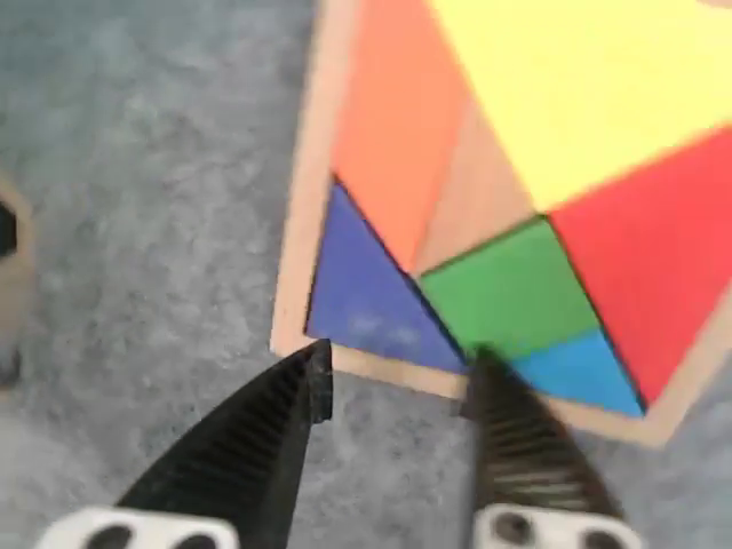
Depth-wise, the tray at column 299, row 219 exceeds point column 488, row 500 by 2 inches.
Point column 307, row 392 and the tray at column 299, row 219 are 2 inches apart.
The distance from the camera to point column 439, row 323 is 6 inches.
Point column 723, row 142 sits 5 inches from the camera.
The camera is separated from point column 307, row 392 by 4 inches.
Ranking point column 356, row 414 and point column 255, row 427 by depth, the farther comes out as point column 356, row 414.
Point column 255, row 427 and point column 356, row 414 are 4 inches apart.
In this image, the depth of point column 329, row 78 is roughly 5 inches.
